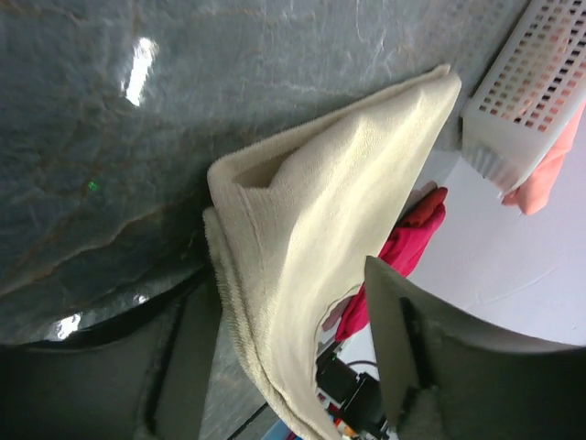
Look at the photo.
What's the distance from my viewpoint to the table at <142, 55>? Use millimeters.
Its depth is about 79 mm.
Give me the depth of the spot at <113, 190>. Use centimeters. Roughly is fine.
It's roughly 9 cm from the lens.
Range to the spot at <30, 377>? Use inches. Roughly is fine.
Around 2 in.
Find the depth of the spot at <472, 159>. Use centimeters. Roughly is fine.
Roughly 61 cm from the viewpoint.
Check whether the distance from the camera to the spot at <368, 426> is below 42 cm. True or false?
False
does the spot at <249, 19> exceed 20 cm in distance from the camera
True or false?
False
